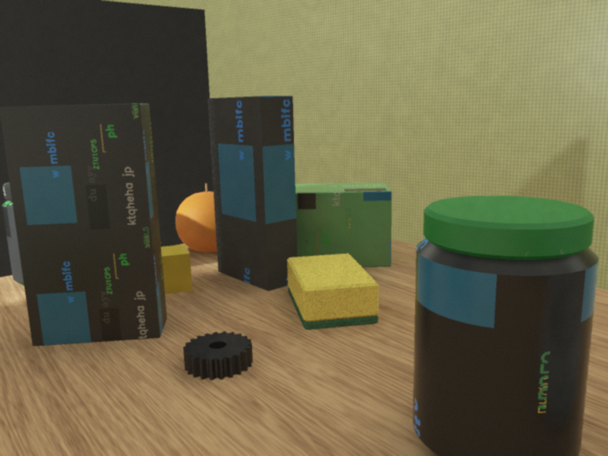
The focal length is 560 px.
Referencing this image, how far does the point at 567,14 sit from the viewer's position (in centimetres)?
251.9

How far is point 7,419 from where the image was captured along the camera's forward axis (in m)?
0.306

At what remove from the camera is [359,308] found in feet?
1.376

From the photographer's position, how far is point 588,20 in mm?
2471

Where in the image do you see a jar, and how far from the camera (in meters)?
[503, 326], 0.226 meters

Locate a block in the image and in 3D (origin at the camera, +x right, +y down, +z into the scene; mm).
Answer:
(176, 269), at (-116, 38, 504)

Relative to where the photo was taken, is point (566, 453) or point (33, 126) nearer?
point (566, 453)

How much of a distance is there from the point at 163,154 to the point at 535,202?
2.651 feet

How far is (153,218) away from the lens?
1.317 feet

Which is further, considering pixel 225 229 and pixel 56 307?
pixel 225 229

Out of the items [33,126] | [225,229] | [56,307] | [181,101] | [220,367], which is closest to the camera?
[220,367]

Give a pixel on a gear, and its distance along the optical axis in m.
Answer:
(217, 356), 0.347 m

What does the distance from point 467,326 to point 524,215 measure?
5.3 centimetres

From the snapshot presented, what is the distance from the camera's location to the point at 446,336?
241mm

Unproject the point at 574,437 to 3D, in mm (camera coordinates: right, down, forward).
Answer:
(120, 93, 245)

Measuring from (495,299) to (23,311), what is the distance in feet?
1.315

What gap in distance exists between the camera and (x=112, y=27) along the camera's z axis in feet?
2.927

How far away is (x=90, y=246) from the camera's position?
0.389 metres

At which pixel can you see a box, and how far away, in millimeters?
[86, 221], 385 millimeters

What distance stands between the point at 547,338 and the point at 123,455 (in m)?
0.204

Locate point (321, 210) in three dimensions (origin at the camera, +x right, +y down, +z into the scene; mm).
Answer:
(18, -18, 561)
